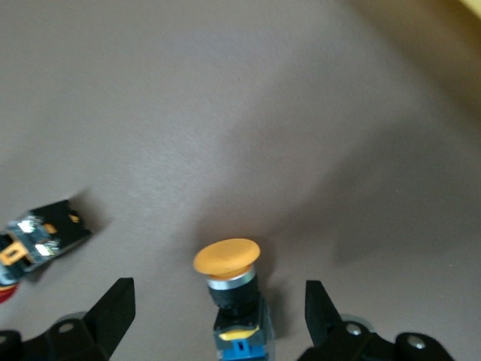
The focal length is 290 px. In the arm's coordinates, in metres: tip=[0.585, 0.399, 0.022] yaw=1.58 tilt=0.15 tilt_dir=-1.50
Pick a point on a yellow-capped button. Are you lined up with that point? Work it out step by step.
Yellow-capped button: at (227, 259)
Going straight down, the gripper lands at: (223, 287)
Offset right in the image ≈ 0.003 m
Offset up in the image ≈ 0.016 m
Image right, in the arm's axes = (cos(yaw), sin(yaw)) = (cos(1.58), sin(1.58)) = (-0.009, 1.000)
Image up, in the arm's axes = (-sin(yaw), cos(yaw)) = (-1.000, -0.009)
Move = offset right × image right + offset up × image up = 0.003 × (-0.009, 1.000) + 0.016 × (-1.000, -0.009) = (-0.016, 0.003) m
Goal = tip + move = (0.585, 0.399) + (-0.016, 0.003) = (0.569, 0.402) m
Distance to move = √((-0.016)² + 0.003²) = 0.016 m
Lined up (within 0.02 m)? 0.016 < 0.02, so yes
